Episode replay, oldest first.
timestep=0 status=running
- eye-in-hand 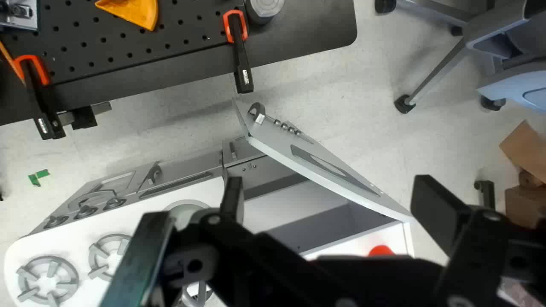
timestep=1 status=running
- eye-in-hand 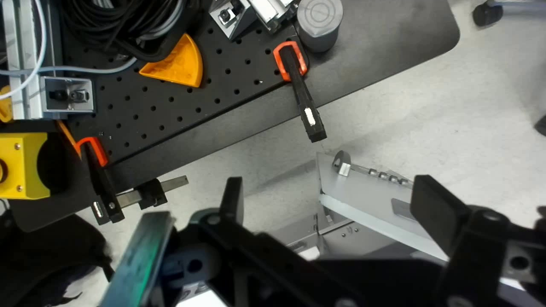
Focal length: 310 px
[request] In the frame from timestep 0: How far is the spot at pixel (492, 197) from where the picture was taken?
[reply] Roughly 1380 mm.
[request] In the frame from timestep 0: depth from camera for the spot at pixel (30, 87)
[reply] Roughly 376 mm.
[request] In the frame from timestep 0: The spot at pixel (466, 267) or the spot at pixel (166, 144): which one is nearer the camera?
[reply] Closer: the spot at pixel (466, 267)
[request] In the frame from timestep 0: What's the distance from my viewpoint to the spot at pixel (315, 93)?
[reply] The spot at pixel (315, 93) sits about 1202 mm away.
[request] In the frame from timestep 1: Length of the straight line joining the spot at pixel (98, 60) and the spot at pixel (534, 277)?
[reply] About 426 mm, straight-line.
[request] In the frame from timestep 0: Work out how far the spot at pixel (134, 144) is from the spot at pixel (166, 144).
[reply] The distance is about 112 mm.
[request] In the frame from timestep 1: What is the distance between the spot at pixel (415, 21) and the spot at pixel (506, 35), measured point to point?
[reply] I'd say 871 mm.
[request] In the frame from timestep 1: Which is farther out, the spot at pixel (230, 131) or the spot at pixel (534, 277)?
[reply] The farther one is the spot at pixel (230, 131).
